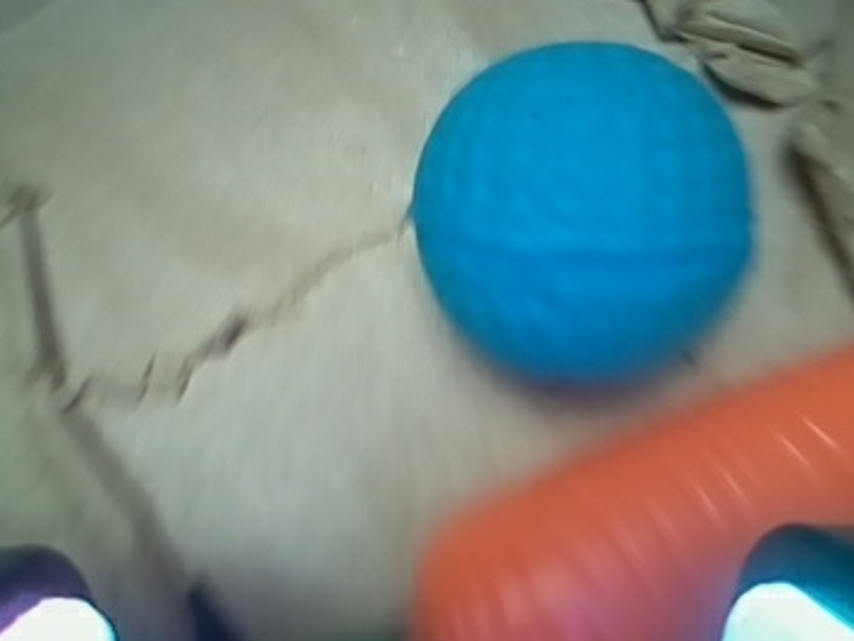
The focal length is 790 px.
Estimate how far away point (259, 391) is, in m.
0.113
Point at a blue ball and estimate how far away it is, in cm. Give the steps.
Location: (584, 206)
Edges: (412, 216), (752, 216)
Apparent size = 752 - 412 = 340 px
True size ≈ 4.0 cm
Distance from the camera = focal length × true size / apparent size = 790 × 4.0 / 340 = 9.3 cm
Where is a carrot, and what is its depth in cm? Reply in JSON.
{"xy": [735, 508], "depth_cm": 8.9}
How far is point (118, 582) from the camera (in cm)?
10.9
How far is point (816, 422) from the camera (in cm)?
9.2
